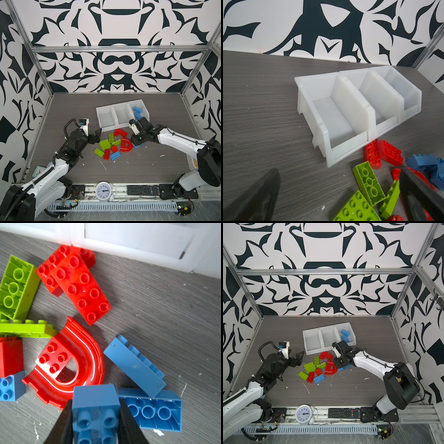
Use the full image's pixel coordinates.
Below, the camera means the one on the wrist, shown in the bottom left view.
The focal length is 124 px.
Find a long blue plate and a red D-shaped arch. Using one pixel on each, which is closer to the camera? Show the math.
Long blue plate: at (134, 365), depth ≈ 12.0 cm
Red D-shaped arch: at (91, 353), depth ≈ 14.3 cm
Compare the depths: 12.0 < 14.3
Answer: long blue plate
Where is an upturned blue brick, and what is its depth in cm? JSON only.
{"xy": [150, 411], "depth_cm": 13.1}
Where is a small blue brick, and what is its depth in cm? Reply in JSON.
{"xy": [95, 395], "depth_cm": 8.3}
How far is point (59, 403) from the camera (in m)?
0.150
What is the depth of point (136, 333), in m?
0.148
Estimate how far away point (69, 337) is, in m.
0.147
